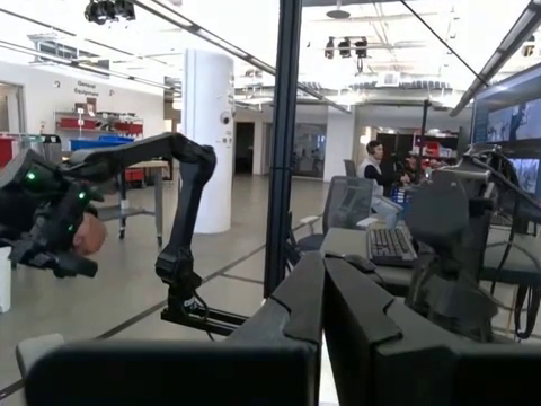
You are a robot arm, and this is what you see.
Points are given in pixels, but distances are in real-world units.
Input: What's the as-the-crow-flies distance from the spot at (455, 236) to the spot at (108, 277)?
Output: ~133.3 in.
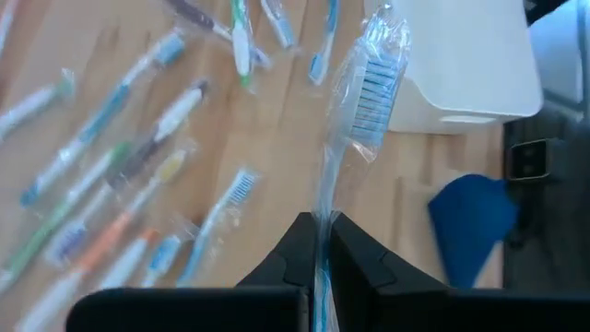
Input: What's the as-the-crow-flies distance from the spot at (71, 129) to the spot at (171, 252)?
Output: ~5.1 in.
